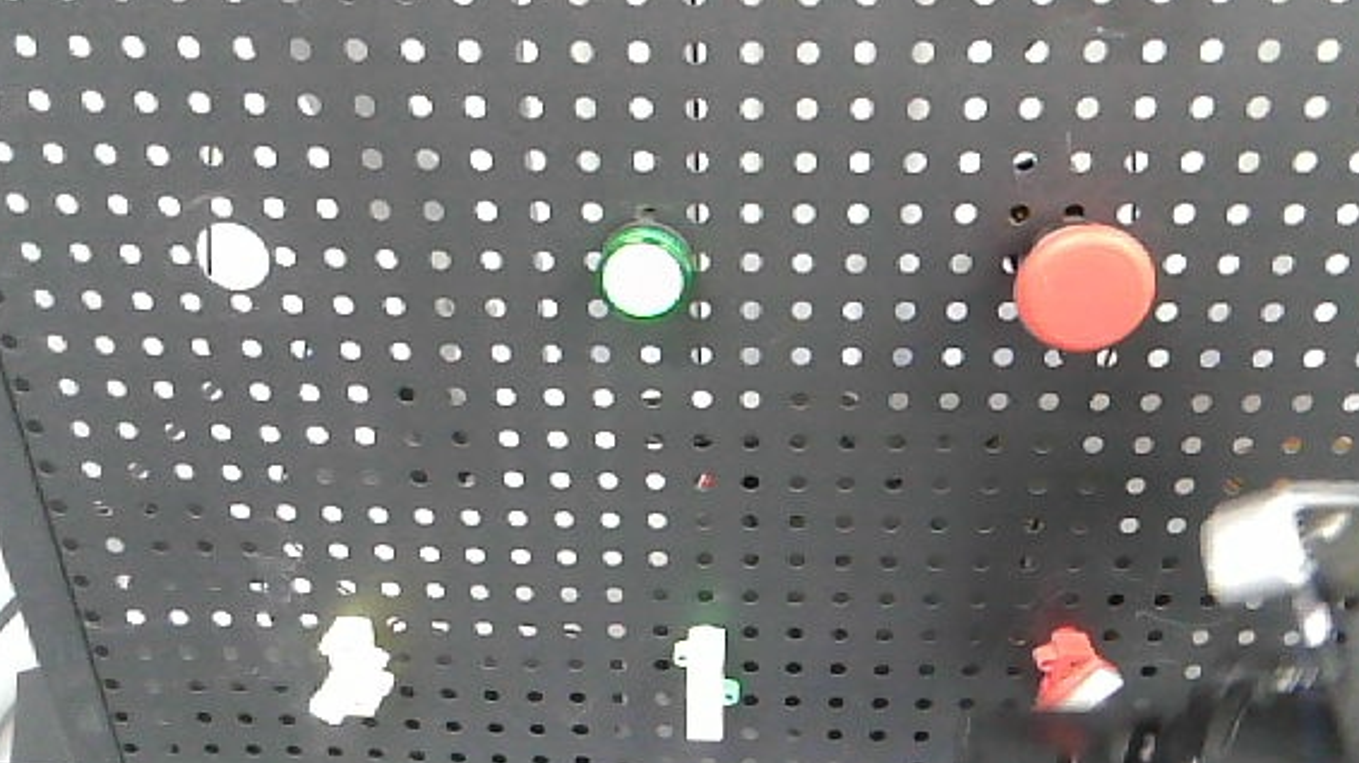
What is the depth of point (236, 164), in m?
0.351
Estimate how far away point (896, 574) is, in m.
0.406
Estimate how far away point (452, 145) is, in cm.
34.3
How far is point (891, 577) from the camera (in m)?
0.406
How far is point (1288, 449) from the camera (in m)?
0.385
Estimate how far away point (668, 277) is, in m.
0.347
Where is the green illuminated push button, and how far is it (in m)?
(647, 272), 0.346 m
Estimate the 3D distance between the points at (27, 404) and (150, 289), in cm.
6.6
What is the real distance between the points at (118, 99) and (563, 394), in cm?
15.5
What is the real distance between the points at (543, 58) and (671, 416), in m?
0.119
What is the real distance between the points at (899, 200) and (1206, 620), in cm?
19.4
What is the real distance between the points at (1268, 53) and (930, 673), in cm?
23.3
